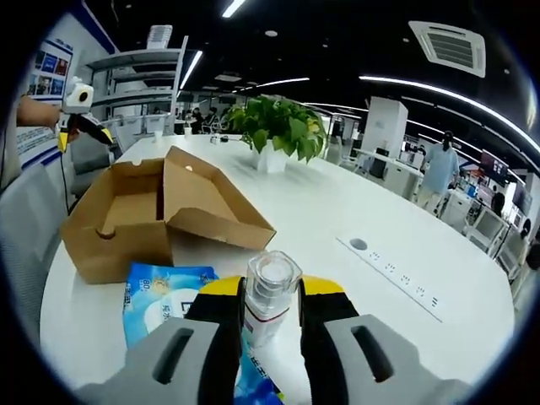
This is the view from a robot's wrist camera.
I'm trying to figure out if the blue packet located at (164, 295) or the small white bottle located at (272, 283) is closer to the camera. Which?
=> The small white bottle
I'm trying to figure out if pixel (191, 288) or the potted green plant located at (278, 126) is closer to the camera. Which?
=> Pixel (191, 288)
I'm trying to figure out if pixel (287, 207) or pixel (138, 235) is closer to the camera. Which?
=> Pixel (138, 235)
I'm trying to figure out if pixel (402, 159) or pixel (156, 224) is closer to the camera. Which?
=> Pixel (156, 224)
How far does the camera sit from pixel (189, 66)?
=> 3.596 m
